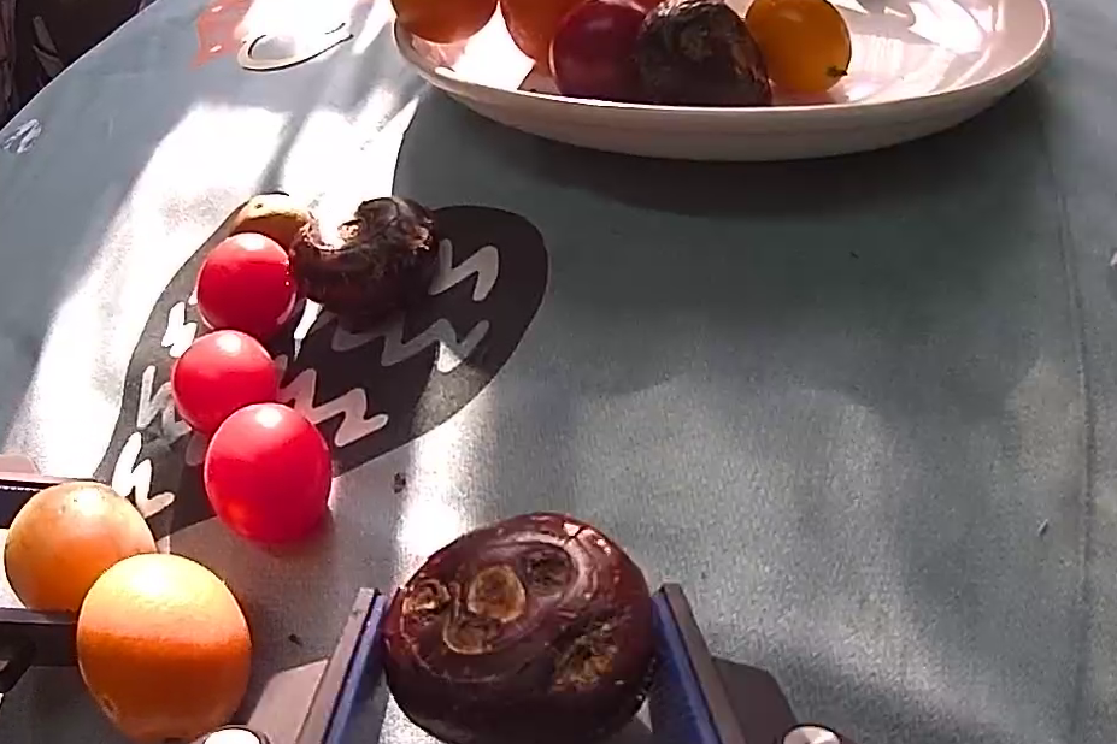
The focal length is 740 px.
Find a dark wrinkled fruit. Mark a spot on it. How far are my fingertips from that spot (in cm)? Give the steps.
Where the fingertips would meet: pixel (532, 623), depth ≈ 12.9 cm
Dark wrinkled fruit: pixel (521, 637), depth ≈ 10.2 cm
Forward = object depth - fingertip depth = 10.2 - 12.9 = -2.7 cm
Right of the fingertips ≈ -0.2 cm
Down from the fingertips ≈ -0.6 cm
Distance = sqrt(forward^2 + right^2 + down^2) = sqrt((-2.7)^2 + (-0.2)^2 + (-0.6)^2) = 2.8 cm
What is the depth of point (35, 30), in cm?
147.7
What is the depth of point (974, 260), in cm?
16.2
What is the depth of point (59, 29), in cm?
147.1
